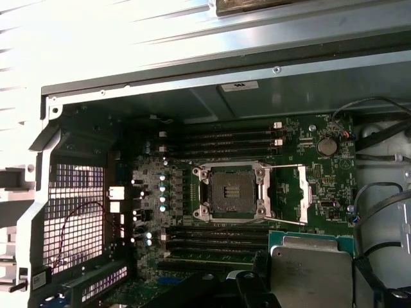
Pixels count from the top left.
From this vantage point, how far off is the cpu at <313, 272>?
~0.143 meters
How far is the surface at <222, 260> from me, looking through this camera?
~0.324 meters
Estimate how far the surface at <307, 139> lies from the cpu at <313, 272> in the physical scene.
~0.202 meters
I'm wondering how far the surface at <188, 233> is from the surface at <325, 231>.
~0.173 meters
